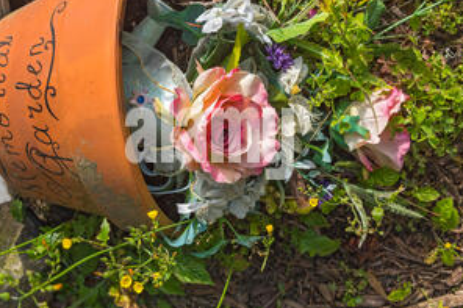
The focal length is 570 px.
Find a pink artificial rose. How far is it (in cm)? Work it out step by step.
Pixel: (226, 125)
Opposite edges: (207, 71), (243, 177)
Size in pixels = sqrt((243 - 207)**2 + (177 - 71)**2) = 112 px
Real size ~ 7.7 cm
Depth = focal length * real size / size in pixels = 570 * 7.7 / 112 = 39.2 cm
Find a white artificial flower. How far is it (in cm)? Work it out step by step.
Pixel: (222, 197)
Opposite edges: (177, 207), (265, 189)
Size in pixels = sqrt((265 - 177)**2 + (207 - 189)**2) = 90 px
Real size ~ 6.8 cm
Depth = focal length * real size / size in pixels = 570 * 6.8 / 90 = 43.1 cm
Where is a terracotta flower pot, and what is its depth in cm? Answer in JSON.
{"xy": [64, 96], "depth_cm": 38.8}
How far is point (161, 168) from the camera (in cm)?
43.1
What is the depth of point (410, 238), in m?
0.504
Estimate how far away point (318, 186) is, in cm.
45.9
